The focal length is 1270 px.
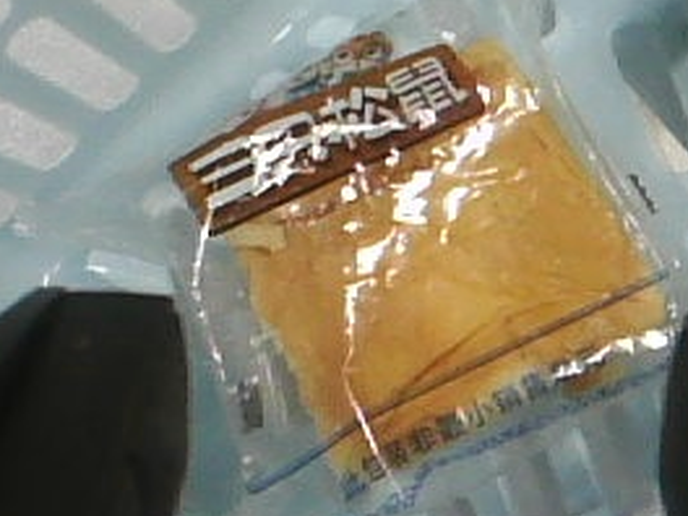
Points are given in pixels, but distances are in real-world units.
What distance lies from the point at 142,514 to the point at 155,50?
20.1cm

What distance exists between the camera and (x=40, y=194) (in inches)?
11.99

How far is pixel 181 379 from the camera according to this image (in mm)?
119

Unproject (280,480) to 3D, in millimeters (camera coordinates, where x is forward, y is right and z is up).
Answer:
(259, -12, -43)

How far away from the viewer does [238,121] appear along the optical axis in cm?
25.4

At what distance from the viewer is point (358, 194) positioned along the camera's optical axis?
25.6cm

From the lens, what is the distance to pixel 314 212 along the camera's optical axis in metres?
0.257

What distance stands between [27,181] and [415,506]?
115 millimetres

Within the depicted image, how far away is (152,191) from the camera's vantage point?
31.8 centimetres

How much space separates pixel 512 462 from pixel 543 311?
5.8 centimetres

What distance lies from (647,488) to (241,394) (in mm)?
96

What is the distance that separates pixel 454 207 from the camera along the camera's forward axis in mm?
257

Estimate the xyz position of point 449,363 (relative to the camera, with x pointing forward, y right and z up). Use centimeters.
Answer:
(25.1, 2.1, -2.0)

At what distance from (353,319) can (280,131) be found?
40mm

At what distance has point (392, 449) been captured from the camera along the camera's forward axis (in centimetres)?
25.0

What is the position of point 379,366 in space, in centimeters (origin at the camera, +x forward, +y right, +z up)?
(25.4, 0.7, -2.1)

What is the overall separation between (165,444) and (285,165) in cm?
14.2

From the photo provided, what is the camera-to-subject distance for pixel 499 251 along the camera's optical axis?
25.4 cm
